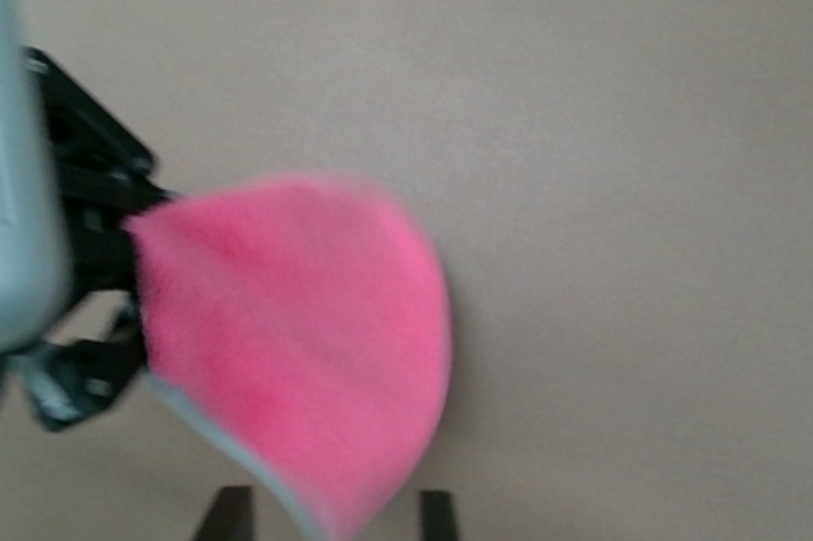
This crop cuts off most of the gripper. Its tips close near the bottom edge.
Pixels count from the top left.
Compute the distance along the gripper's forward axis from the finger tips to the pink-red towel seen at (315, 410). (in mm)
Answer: 153 mm
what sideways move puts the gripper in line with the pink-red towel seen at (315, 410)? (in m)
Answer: 0.018 m left
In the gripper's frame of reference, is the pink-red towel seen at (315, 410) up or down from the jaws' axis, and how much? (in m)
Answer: 0.022 m down
